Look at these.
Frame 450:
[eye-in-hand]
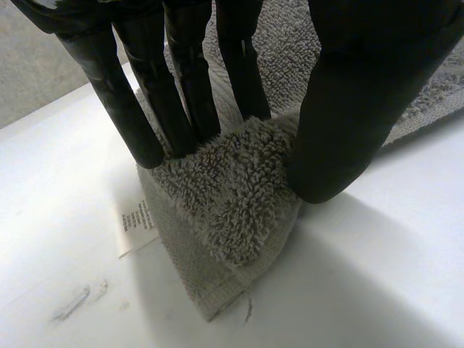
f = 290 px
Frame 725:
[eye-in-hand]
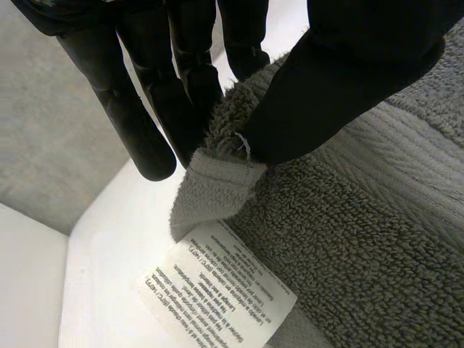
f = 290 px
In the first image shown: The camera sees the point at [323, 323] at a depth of 0.174 metres.
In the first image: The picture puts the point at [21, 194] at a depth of 0.345 metres.
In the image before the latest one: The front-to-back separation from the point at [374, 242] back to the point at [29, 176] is 0.170 metres.
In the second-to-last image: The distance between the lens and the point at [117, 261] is 0.240 metres.
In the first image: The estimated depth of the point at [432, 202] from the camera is 0.207 metres.
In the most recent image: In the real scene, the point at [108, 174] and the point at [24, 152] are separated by 0.151 metres, point to point.
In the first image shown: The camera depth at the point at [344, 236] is 0.207 metres.
